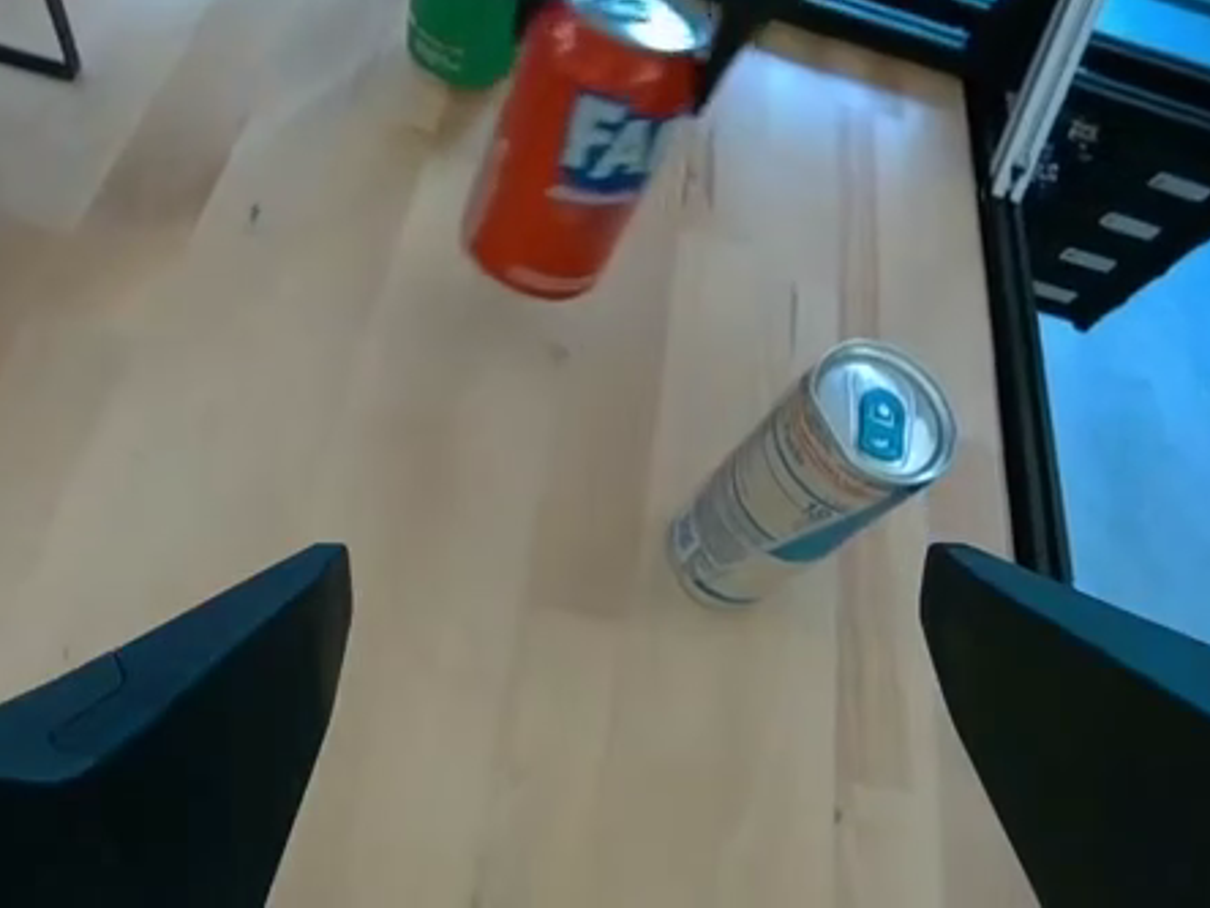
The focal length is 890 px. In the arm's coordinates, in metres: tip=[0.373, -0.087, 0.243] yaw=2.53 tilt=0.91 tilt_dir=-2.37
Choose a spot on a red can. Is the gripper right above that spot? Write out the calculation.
Red can: pixel (600, 99)
Where the gripper would land: (413, 822)
Error right in the image ≈ 0.034 m
Error up in the image ≈ 0.217 m
Image right, in the arm's axes = (cos(yaw), sin(yaw)) = (cos(2.53), sin(2.53)) = (-0.819, 0.574)
Image up, in the arm's axes = (-sin(yaw), cos(yaw)) = (-0.574, -0.819)
Move = error right × image right + error up × image up = 0.034 × (-0.819, 0.574) + 0.217 × (-0.574, -0.819) = (-0.152, -0.158) m
New position = tip + move = (0.373, -0.087) + (-0.152, -0.158) = (0.221, -0.245) m
Distance to move = √((-0.152)² + (-0.158)²) = 0.219 m
Lined up (within 0.02 m)? 0.219 ≥ 0.02, so no
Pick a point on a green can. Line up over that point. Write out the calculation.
Green can: pixel (478, 36)
Where the gripper would land: (413, 822)
Error right in the image ≈ 0.000 m
Error up in the image ≈ 0.373 m
Image right, in the arm's axes = (cos(yaw), sin(yaw)) = (cos(2.53), sin(2.53)) = (-0.819, 0.574)
Image up, in the arm's axes = (-sin(yaw), cos(yaw)) = (-0.574, -0.819)
Move = error right × image right + error up × image up = 0.000 × (-0.819, 0.574) + 0.373 × (-0.574, -0.819) = (-0.214, -0.305) m
New position = tip + move = (0.373, -0.087) + (-0.214, -0.305) = (0.159, -0.392) m
Distance to move = √((-0.214)² + (-0.305)²) = 0.373 m
Already lined up (within 0.02 m)? 0.373 ≥ 0.02, so no
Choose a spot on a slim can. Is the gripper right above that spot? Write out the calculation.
Slim can: pixel (848, 448)
Where the gripper would land: (413, 822)
Error right in the image ≈ 0.114 m
Error up in the image ≈ 0.095 m
Image right, in the arm's axes = (cos(yaw), sin(yaw)) = (cos(2.53), sin(2.53)) = (-0.819, 0.574)
Image up, in the arm's axes = (-sin(yaw), cos(yaw)) = (-0.574, -0.819)
Move = error right × image right + error up × image up = 0.114 × (-0.819, 0.574) + 0.095 × (-0.574, -0.819) = (-0.148, -0.012) m
New position = tip + move = (0.373, -0.087) + (-0.148, -0.012) = (0.225, -0.099) m
Distance to move = √((-0.148)² + (-0.012)²) = 0.148 m
Lined up (within 0.02 m)? 0.148 ≥ 0.02, so no
